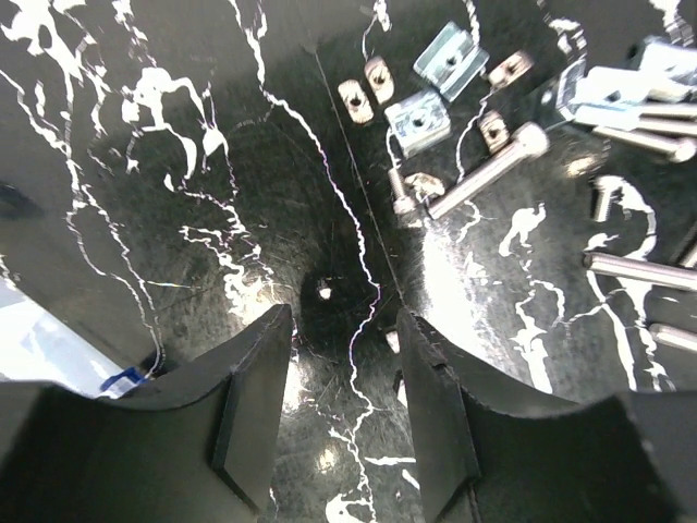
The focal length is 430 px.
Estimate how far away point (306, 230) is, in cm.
16.8
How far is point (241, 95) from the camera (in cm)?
16.1
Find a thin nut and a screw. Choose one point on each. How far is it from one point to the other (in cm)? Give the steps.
Thin nut: pixel (354, 98), depth ≈ 15.8 cm
Screw: pixel (530, 142), depth ≈ 15.0 cm
Gap in the image plane ≈ 6.5 cm
Depth gap = 15.8 - 15.0 = 0.8 cm
Total distance = √(gap in the image plane² + depth gap²) = √(6.5² + 0.8²) = 6.5 cm
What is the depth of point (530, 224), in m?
0.164
